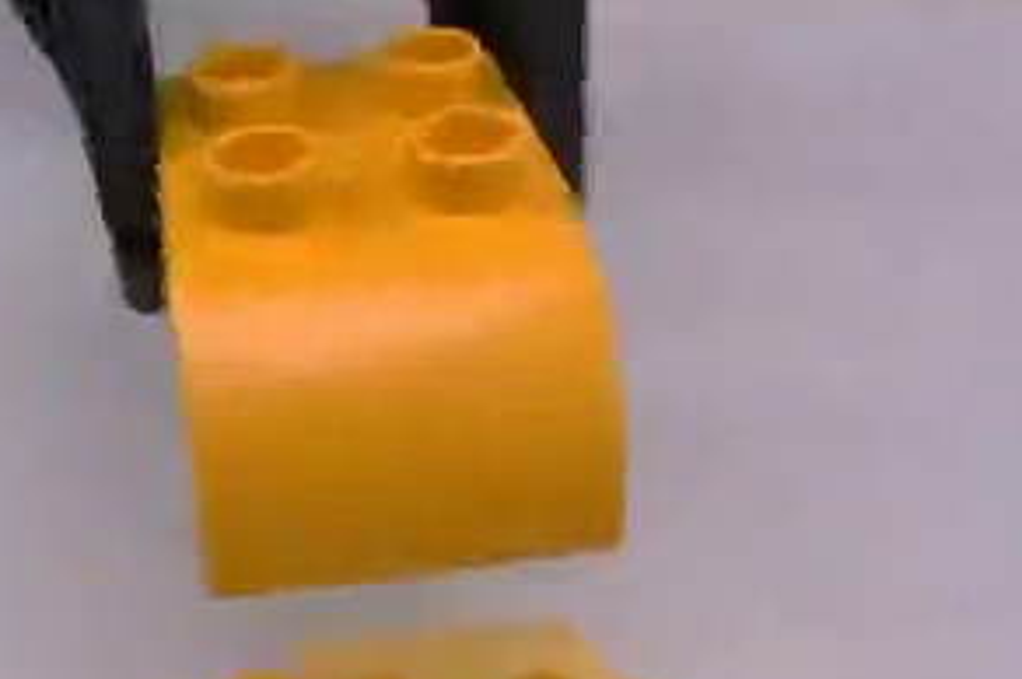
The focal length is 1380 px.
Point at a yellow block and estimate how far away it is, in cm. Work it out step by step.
Location: (404, 383)
Endpoints: (174, 328), (602, 279)
Size in pixels = √((602 − 174)² + (328 − 279)²) = 431 px
Physical size ≈ 3.1 cm
Distance = focal length × physical size ÷ size in pixels = 1380 × 3.1 ÷ 431 = 9.9 cm
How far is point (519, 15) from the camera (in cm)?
12.1
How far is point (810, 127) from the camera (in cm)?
30.6
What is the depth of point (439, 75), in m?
0.117
